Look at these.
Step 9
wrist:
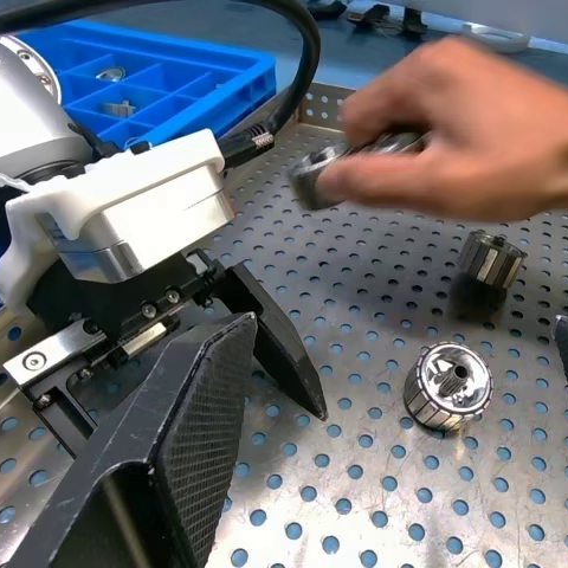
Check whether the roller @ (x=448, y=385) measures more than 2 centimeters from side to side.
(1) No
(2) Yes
(2) Yes
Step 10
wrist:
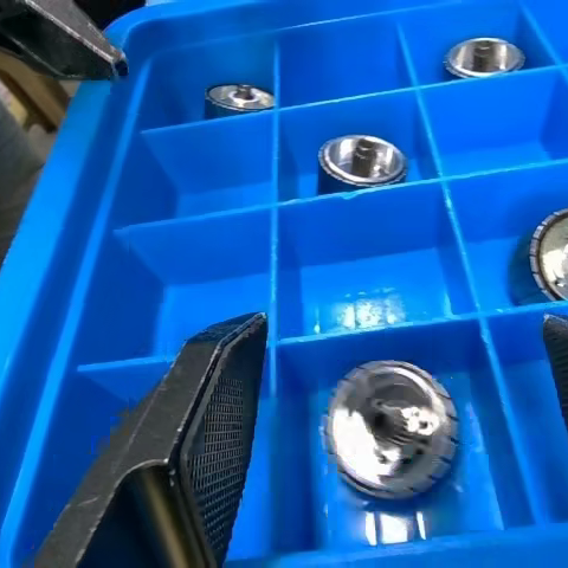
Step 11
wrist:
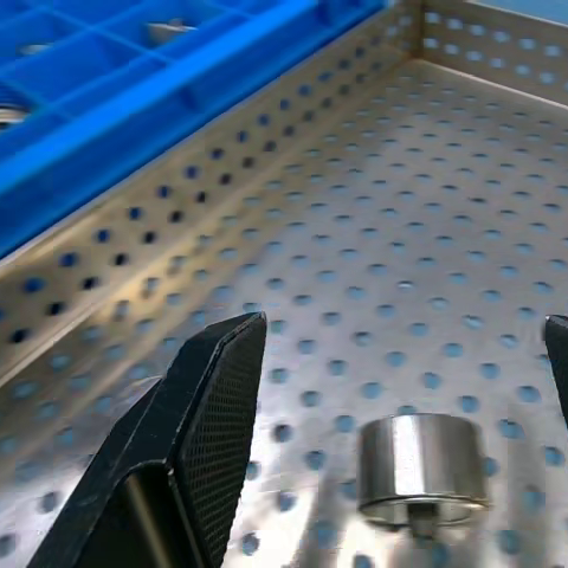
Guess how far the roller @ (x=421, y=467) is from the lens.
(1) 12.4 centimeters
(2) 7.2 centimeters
(1) 12.4 centimeters
